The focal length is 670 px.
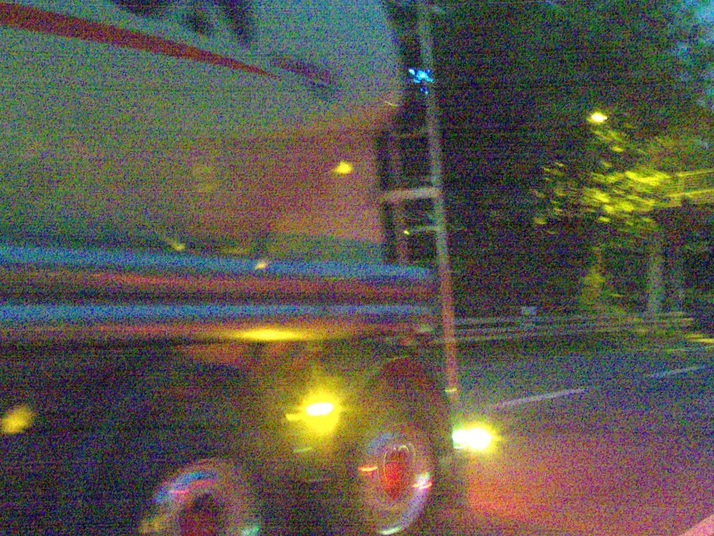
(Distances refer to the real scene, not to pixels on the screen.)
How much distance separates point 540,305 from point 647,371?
31.7 feet

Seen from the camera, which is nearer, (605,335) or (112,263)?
(112,263)

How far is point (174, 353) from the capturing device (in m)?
3.26

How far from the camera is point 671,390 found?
11.9m

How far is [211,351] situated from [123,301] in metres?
0.89

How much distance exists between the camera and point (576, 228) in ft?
84.5

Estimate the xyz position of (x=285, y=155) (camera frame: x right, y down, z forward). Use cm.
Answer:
(-35, -52, 324)

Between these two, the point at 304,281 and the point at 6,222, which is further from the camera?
the point at 304,281

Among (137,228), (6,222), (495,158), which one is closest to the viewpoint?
(6,222)

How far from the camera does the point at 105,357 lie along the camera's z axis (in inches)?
116

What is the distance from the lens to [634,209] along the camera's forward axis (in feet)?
95.6

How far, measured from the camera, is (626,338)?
77.9 ft

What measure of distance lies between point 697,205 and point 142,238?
105ft

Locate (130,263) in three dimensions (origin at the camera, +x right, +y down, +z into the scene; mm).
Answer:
(-864, -19, 2462)

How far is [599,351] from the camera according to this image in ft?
66.5

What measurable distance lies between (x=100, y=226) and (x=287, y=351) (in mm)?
1568

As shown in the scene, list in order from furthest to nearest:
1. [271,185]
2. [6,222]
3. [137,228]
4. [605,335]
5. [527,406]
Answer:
[605,335]
[527,406]
[271,185]
[137,228]
[6,222]

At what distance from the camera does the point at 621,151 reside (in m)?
26.5

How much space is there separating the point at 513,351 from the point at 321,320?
15.4m

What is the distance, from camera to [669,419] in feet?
29.4

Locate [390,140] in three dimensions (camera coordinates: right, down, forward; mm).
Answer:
(173, -707, 3983)

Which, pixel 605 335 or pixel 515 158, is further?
pixel 605 335

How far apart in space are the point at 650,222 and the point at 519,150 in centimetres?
1109
